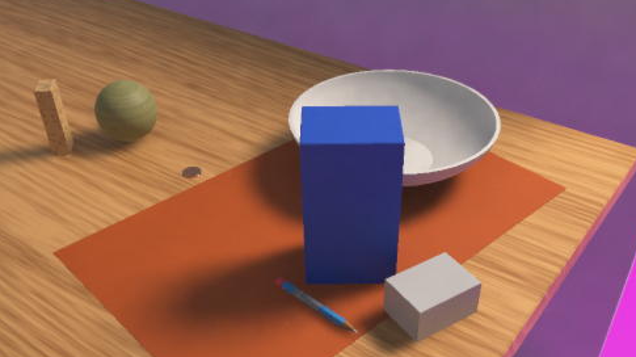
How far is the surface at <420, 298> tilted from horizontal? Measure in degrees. Around 0°.
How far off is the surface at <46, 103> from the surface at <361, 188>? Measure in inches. Around 15 inches.
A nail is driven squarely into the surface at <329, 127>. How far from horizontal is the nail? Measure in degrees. Around 90°.
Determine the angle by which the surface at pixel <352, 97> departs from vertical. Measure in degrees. Around 47°.
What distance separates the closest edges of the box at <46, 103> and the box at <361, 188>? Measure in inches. Around 12 inches.
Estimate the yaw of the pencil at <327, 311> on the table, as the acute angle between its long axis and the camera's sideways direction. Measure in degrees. Around 44°.
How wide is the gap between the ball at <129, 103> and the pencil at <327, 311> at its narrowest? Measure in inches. Around 10 inches.
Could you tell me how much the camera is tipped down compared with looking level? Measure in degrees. Around 34°.
